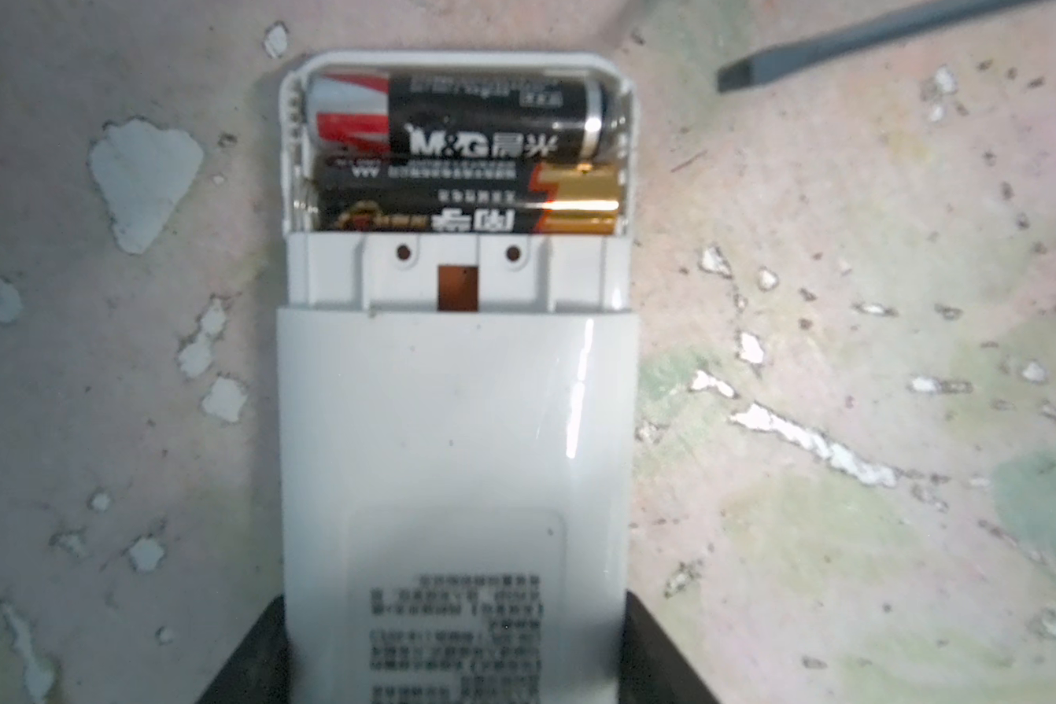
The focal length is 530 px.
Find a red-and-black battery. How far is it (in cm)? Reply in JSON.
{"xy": [393, 114], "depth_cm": 8.5}
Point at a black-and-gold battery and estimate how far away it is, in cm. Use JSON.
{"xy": [430, 196], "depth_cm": 8.7}
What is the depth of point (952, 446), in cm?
9.6
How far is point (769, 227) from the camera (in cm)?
9.2
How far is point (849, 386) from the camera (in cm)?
9.5
